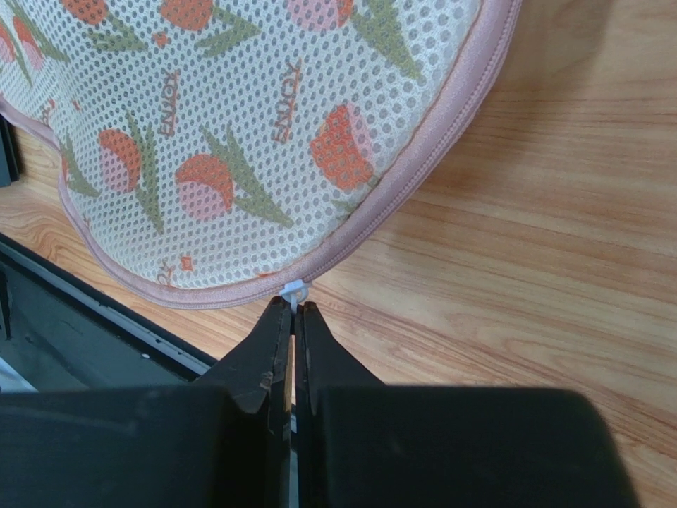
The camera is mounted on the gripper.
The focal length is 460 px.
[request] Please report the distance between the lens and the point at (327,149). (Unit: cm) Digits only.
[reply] 12.8
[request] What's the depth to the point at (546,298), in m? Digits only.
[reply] 0.150
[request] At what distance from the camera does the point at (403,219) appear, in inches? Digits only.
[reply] 6.6
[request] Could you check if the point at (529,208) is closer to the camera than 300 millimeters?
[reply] Yes.
